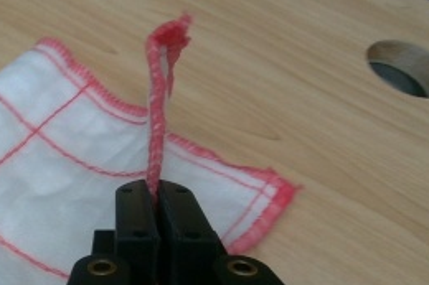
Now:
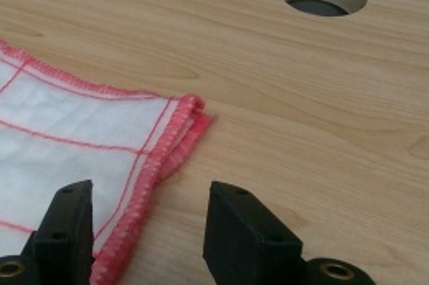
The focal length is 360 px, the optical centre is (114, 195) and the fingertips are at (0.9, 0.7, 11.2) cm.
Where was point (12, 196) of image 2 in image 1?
[64, 239]
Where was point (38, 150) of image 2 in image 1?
[93, 187]
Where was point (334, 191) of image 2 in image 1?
out of view
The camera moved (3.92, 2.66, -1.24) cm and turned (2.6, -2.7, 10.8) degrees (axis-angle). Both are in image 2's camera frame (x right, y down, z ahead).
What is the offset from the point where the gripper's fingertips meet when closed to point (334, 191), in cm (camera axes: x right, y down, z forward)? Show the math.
Same point in image 1: out of view, so can't triangulate
Depth by eye ≈ 14.7 cm
Right of the camera = (x - centre x) * depth / focal length = (334 - 114) * 14.7 / 360 = 9.0 cm
Down from the camera = (y - centre y) * depth / focal length = (191 - 195) * 14.7 / 360 = -0.2 cm
From the fingertips = (right, down, depth) - fingertips = (9.0, -0.2, 14.7) - (0.9, 0.7, 11.2) = (8.1, -0.9, 3.5) cm
Between the fingers? no
